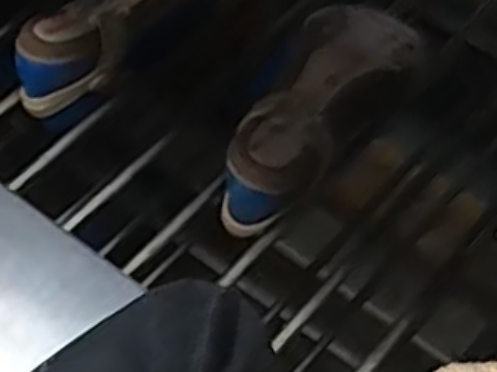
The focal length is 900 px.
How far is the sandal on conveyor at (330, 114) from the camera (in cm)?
73.5
